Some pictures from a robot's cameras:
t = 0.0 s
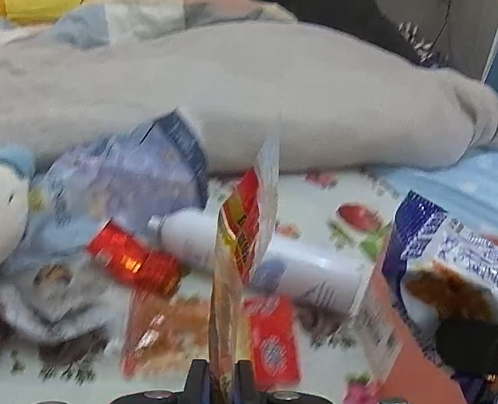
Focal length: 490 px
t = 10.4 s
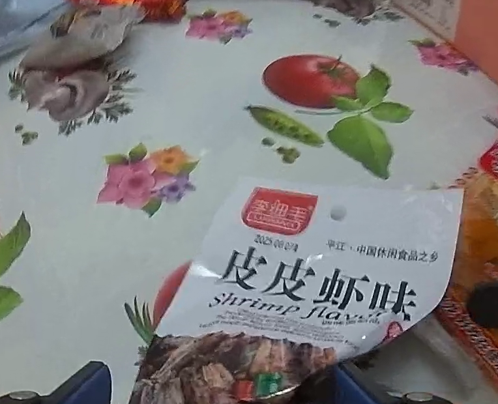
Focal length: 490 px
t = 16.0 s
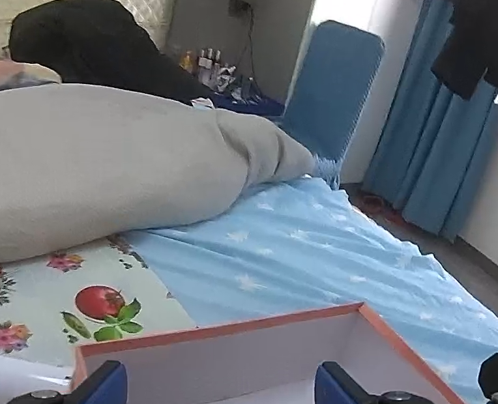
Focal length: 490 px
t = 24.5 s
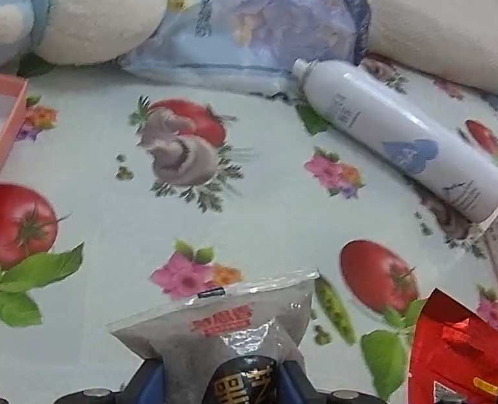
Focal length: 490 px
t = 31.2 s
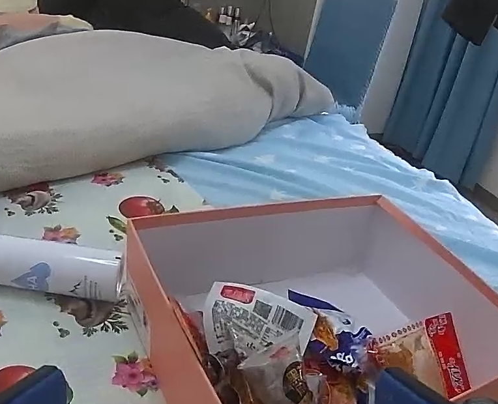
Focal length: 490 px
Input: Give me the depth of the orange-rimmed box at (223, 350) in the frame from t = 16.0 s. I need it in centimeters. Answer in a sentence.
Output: Looking through the camera, the orange-rimmed box at (223, 350) in the frame from t = 16.0 s is about 48.3 cm away.
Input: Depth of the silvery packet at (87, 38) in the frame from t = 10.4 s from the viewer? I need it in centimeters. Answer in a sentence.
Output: Seen from the camera, the silvery packet at (87, 38) in the frame from t = 10.4 s lies at a depth of 31.8 cm.
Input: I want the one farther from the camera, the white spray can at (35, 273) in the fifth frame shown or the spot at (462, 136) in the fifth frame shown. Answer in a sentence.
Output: Of the white spray can at (35, 273) in the fifth frame shown and the spot at (462, 136) in the fifth frame shown, the more remote from the camera is the spot at (462, 136) in the fifth frame shown.
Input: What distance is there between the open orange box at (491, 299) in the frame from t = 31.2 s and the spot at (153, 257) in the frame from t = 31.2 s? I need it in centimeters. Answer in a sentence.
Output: The 3D distance between the open orange box at (491, 299) in the frame from t = 31.2 s and the spot at (153, 257) in the frame from t = 31.2 s comes to 36.9 cm.
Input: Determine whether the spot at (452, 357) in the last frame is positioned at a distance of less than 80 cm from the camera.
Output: yes
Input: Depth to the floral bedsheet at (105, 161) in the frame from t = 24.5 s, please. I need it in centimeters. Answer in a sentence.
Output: Relative to the camera, the floral bedsheet at (105, 161) in the frame from t = 24.5 s sits at a depth of 32.8 cm.
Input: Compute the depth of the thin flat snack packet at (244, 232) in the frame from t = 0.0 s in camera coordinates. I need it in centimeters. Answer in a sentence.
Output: Relative to the camera, the thin flat snack packet at (244, 232) in the frame from t = 0.0 s sits at a depth of 14.7 cm.
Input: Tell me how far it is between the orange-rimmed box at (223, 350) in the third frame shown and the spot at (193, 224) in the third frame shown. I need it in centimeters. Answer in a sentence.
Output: The direct distance between the orange-rimmed box at (223, 350) in the third frame shown and the spot at (193, 224) in the third frame shown works out to 39.9 cm.
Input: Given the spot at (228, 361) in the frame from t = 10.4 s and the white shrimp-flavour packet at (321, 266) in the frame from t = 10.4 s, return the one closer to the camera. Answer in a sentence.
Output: Of the spot at (228, 361) in the frame from t = 10.4 s and the white shrimp-flavour packet at (321, 266) in the frame from t = 10.4 s, nearest the camera position is the spot at (228, 361) in the frame from t = 10.4 s.
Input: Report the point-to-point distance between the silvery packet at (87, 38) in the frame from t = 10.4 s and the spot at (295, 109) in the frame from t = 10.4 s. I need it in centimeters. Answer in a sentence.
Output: The spot at (295, 109) in the frame from t = 10.4 s lies at a distance from the silvery packet at (87, 38) in the frame from t = 10.4 s of about 15.4 cm.
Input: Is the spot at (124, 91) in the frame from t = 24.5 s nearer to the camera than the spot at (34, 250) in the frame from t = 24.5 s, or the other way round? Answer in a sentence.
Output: Weighing the spot at (34, 250) in the frame from t = 24.5 s against the spot at (124, 91) in the frame from t = 24.5 s for camera distance, the nearer is the spot at (34, 250) in the frame from t = 24.5 s.
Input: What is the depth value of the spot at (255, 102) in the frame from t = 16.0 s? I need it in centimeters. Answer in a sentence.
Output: As far as I can tell, the spot at (255, 102) in the frame from t = 16.0 s is 208.5 cm from the camera.
